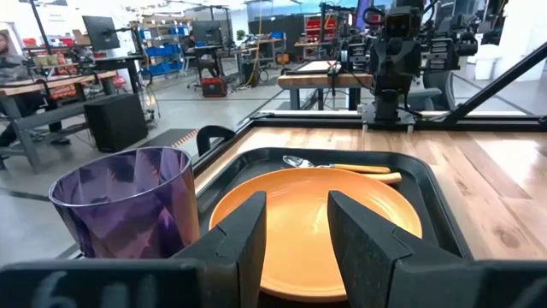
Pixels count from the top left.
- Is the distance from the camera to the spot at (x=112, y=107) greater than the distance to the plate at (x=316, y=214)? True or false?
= True.
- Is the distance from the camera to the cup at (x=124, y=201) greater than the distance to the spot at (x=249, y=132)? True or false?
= False.
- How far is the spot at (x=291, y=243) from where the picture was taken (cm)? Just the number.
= 33.5
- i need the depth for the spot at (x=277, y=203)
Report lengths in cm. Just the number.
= 41.8
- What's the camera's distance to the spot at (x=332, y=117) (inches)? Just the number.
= 31.8
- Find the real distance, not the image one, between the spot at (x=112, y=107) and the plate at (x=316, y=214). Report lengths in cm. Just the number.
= 338.2
